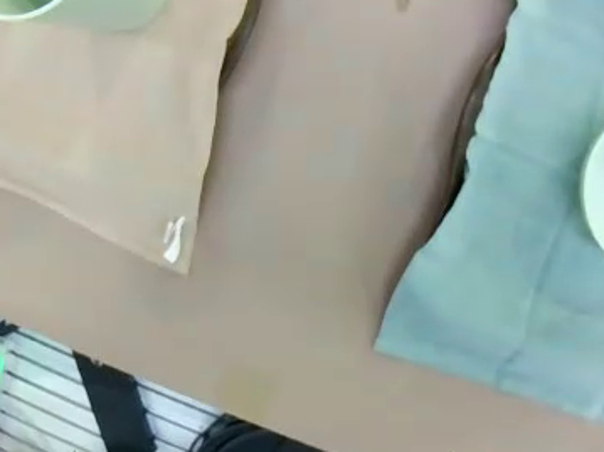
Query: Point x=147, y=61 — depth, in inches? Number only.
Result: 16.9
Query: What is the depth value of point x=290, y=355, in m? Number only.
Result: 0.475
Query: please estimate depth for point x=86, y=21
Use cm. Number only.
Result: 33.4
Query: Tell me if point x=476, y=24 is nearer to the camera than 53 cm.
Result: yes
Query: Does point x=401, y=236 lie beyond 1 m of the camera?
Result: no
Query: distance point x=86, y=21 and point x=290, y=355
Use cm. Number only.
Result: 29.1
